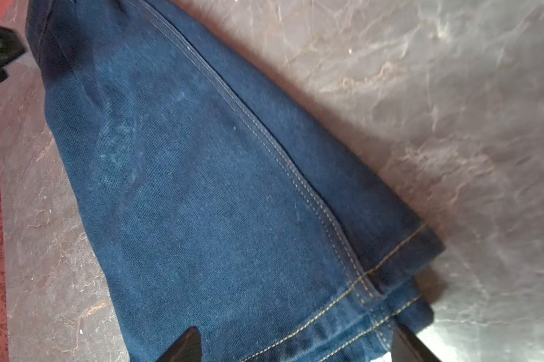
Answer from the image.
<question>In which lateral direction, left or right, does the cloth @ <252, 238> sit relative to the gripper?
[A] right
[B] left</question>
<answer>[B] left</answer>
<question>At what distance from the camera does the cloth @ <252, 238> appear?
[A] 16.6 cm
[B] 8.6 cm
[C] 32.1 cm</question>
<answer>[A] 16.6 cm</answer>
